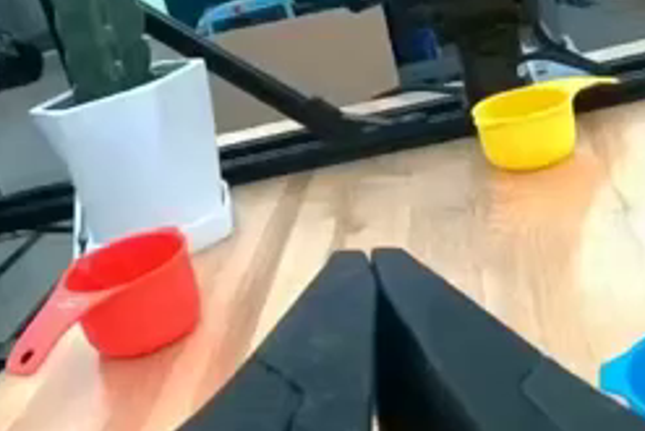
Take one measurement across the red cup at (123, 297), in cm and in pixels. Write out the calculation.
Physical span ≈ 10.3 cm
Edge pixels: (38, 314), (196, 283)
Apparent span = sqrt((196 - 38)^2 + (314 - 283)^2) = 161 px
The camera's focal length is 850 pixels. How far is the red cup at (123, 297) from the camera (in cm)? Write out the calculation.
Depth = focal length * physical span / apparent span = 850 * 10.3 / 161 = 54.4 cm
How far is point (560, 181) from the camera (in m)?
0.602
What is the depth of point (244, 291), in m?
0.575
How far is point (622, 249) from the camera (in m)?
0.487
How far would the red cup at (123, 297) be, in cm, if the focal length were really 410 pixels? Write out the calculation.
Depth = focal length * physical span / apparent span = 410 * 10.3 / 161 = 26.2 cm
